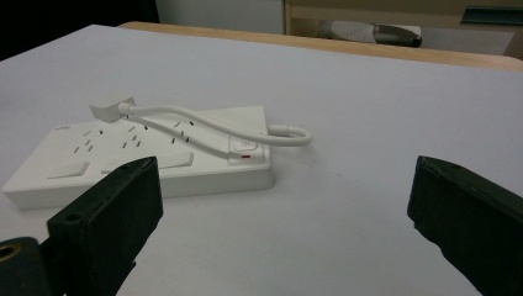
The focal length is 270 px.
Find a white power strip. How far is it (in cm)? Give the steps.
Location: (211, 163)
Endpoints: (19, 168), (267, 147)
Span in pixels = sqrt((267 - 19)^2 + (168 - 147)^2) = 249 px
Actual span ≈ 20.9 cm
Distance from the camera = focal length * actual span / span in pixels = 270 * 20.9 / 249 = 22.7 cm
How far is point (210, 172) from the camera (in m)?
0.203
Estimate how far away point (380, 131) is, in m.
0.258
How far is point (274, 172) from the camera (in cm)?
23.0
